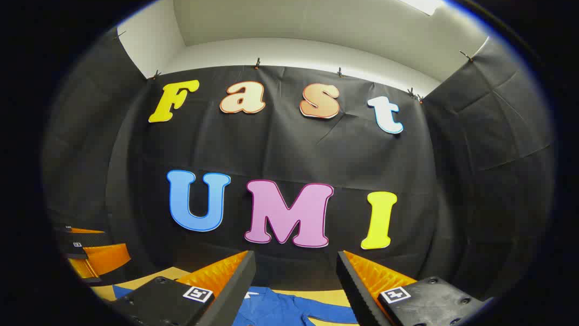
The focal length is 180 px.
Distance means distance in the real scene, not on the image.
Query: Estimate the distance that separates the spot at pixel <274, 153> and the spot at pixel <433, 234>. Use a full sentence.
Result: Going straight from the spot at pixel <274, 153> to the spot at pixel <433, 234> covers 98.3 cm.
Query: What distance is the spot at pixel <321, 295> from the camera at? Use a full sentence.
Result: Measured from the camera, the spot at pixel <321, 295> is 57.0 cm away.
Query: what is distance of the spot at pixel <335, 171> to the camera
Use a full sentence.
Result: From the lens, the spot at pixel <335, 171> is about 70.1 cm away.
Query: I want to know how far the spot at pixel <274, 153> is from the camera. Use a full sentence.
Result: Relative to the camera, the spot at pixel <274, 153> sits at a depth of 71.7 cm.
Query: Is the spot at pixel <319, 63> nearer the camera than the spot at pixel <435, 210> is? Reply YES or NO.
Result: NO.
